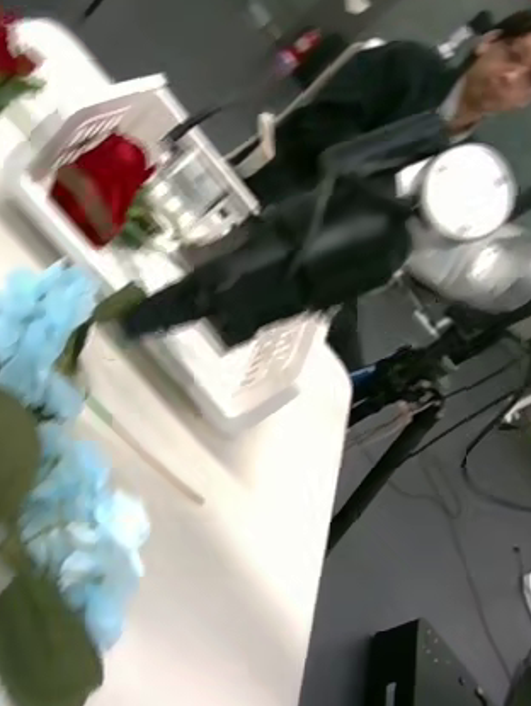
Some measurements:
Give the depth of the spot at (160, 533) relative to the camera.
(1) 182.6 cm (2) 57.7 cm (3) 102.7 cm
(2)
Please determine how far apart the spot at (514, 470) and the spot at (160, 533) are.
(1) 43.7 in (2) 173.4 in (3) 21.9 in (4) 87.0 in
(2)
